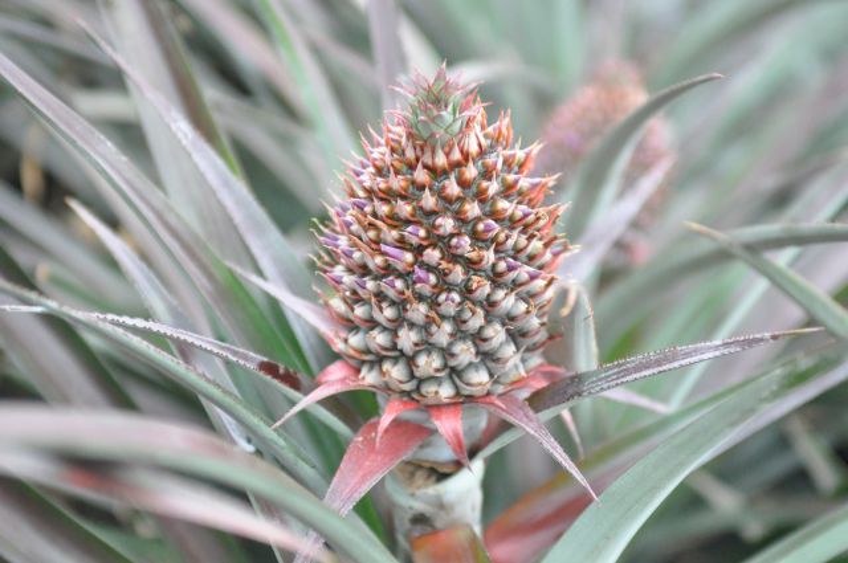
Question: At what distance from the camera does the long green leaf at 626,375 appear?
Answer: 373 mm

